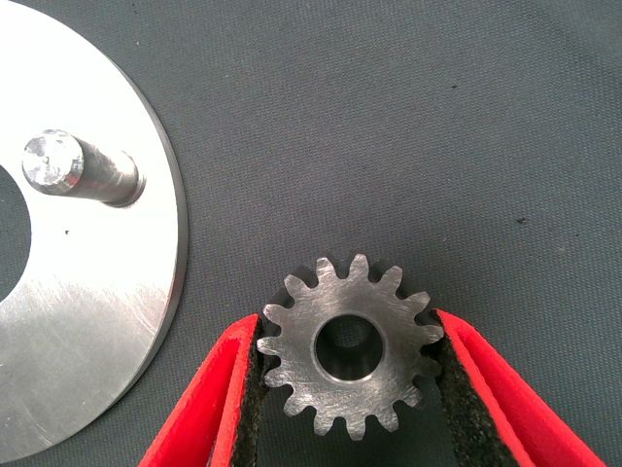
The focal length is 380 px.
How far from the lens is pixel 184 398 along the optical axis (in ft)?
0.218

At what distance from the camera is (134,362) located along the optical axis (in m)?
0.104

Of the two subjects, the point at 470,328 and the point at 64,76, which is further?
the point at 64,76

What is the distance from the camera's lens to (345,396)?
8.2cm

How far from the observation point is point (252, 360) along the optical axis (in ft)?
0.260

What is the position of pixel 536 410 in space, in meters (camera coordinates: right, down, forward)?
(0.038, 0.029, 0.063)

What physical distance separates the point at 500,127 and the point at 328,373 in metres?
0.081

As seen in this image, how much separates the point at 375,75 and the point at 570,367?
100 millimetres

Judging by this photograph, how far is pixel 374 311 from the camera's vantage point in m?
0.084

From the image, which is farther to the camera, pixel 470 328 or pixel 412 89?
pixel 412 89

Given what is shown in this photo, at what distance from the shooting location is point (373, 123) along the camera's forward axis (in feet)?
0.350

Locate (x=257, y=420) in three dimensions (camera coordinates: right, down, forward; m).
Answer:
(-0.011, 0.036, 0.075)

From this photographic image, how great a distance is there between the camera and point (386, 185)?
0.107 metres

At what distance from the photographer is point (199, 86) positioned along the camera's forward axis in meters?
0.109

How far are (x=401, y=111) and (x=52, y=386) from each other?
5.02 inches

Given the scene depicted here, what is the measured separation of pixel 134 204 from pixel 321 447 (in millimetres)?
86

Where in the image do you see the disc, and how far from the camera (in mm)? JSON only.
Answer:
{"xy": [87, 292], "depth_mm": 105}
